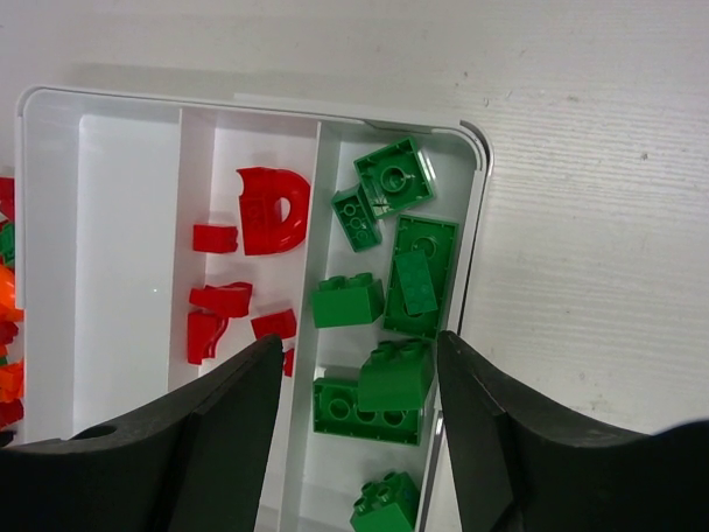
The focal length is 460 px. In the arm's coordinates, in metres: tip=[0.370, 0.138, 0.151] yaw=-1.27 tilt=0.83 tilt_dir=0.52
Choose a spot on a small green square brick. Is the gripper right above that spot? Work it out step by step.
Small green square brick: pixel (351, 204)
Spot straight below the gripper: (406, 308)
Gap right in the picture ≈ -0.028 m
Gap up in the picture ≈ 0.054 m
Picture right, in the arm's axes = (cos(yaw), sin(yaw)) = (cos(-1.27), sin(-1.27)) = (0.296, -0.955)
Picture up, in the arm's axes = (-sin(yaw), cos(yaw)) = (0.955, 0.296)
Move = gap right × picture right + gap up × picture up = -0.028 × (0.296, -0.955) + 0.054 × (0.955, 0.296) = (0.043, 0.043) m
Goal = tip + move = (0.370, 0.138) + (0.043, 0.043) = (0.413, 0.181) m
Distance to move = √(0.043² + 0.043²) = 0.061 m
Lined up (within 0.02 m)? 0.061 ≥ 0.02, so no
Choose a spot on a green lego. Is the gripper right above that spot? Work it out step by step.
Green lego: pixel (394, 174)
Spot straight below the gripper: (406, 308)
Gap right in the picture ≈ -0.007 m
Gap up in the picture ≈ 0.069 m
Picture right, in the arm's axes = (cos(yaw), sin(yaw)) = (cos(-1.27), sin(-1.27)) = (0.296, -0.955)
Picture up, in the arm's axes = (-sin(yaw), cos(yaw)) = (0.955, 0.296)
Move = gap right × picture right + gap up × picture up = -0.007 × (0.296, -0.955) + 0.069 × (0.955, 0.296) = (0.064, 0.027) m
Goal = tip + move = (0.370, 0.138) + (0.064, 0.027) = (0.434, 0.165) m
Distance to move = √(0.064² + 0.027²) = 0.069 m
Lined up (within 0.02 m)? 0.069 ≥ 0.02, so no
